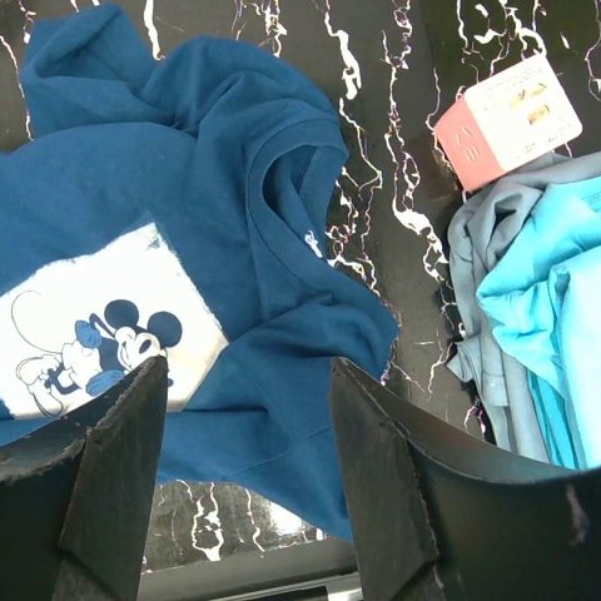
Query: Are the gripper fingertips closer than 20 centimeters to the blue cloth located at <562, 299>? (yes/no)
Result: No
